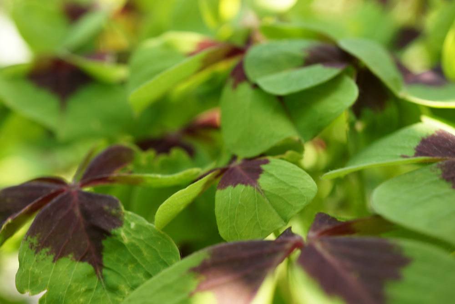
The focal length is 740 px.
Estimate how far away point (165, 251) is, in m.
0.168
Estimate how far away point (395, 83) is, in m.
0.194
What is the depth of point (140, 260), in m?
0.170
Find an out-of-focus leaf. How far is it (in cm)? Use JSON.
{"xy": [293, 65], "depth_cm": 20.0}
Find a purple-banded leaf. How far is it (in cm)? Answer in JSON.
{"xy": [395, 149], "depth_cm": 17.2}
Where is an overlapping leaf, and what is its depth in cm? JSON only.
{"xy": [248, 198], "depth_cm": 17.0}
